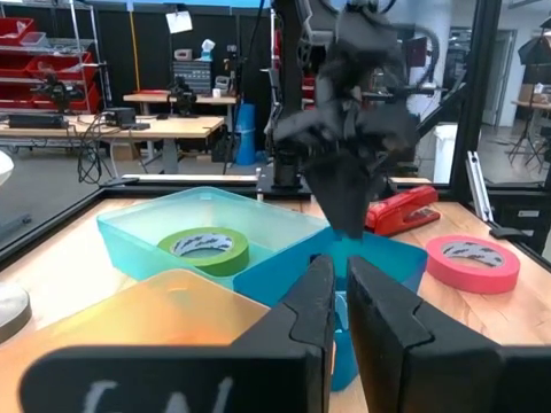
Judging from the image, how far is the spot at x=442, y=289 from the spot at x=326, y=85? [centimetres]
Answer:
roughly 27.8 centimetres
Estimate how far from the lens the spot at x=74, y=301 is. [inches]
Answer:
Maybe 17.1 inches.
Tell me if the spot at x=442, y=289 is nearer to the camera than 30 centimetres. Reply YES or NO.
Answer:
NO.
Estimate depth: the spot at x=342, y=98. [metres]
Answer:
Somewhere near 0.375 metres.
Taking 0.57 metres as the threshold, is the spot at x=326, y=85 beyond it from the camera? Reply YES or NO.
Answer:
NO.
